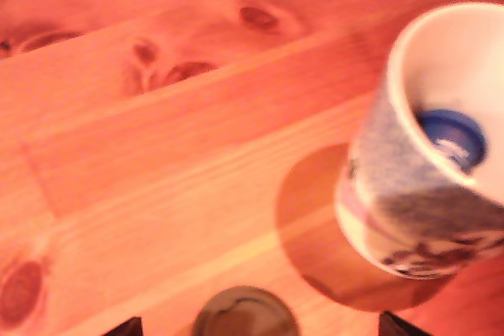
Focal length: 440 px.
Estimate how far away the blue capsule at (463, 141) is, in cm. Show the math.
Real span: about 3.2 cm
Edges: (429, 110), (483, 159)
Span in pixels = sqrt((483 - 429)^2 + (159 - 110)^2) = 73 px
Depth = focal length * real span / span in pixels = 440 * 3.2 / 73 = 19.3 cm
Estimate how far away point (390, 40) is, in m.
0.26
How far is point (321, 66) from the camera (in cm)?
24.2
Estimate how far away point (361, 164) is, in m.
0.17
